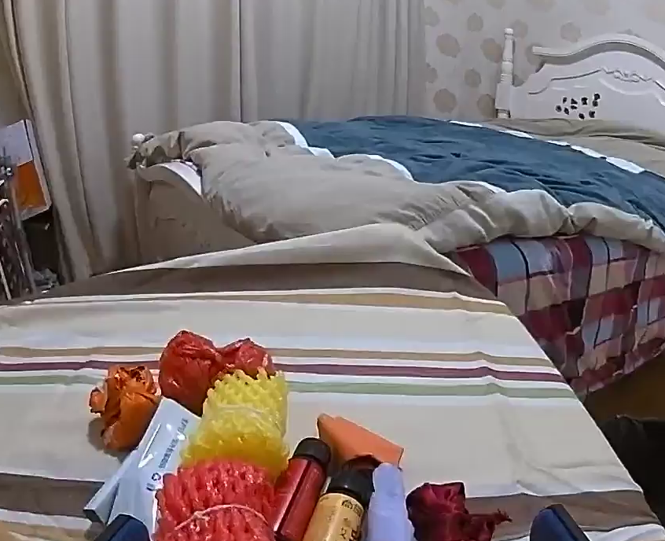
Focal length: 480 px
<question>What's nearer the camera in this picture, the white packet @ (143,476) or the crumpled orange wrapper @ (123,405)?</question>
<answer>the white packet</answer>
<question>Could you work out the distance between the dark red crumpled wrapper @ (453,531) and the white packet @ (143,476)?</question>
<answer>15.0 centimeters</answer>
<question>Say which is nearer to the lens: the red bottle @ (300,495) or the point at (656,27).</question>
<answer>the red bottle @ (300,495)</answer>
<question>What's the distance to the dark red crumpled wrapper @ (453,531) from the camera position?</question>
<answer>18.9 centimeters</answer>
<question>camera to the point at (210,48) distance pls</question>
<answer>190.9 centimeters</answer>
<question>How far into the scene is the point at (608,430), counting from the camera?</question>
<answer>36.8 centimeters</answer>
<question>From the crumpled orange wrapper @ (123,405), how far is the red bottle @ (300,495)?</question>
<answer>11.8 centimeters</answer>
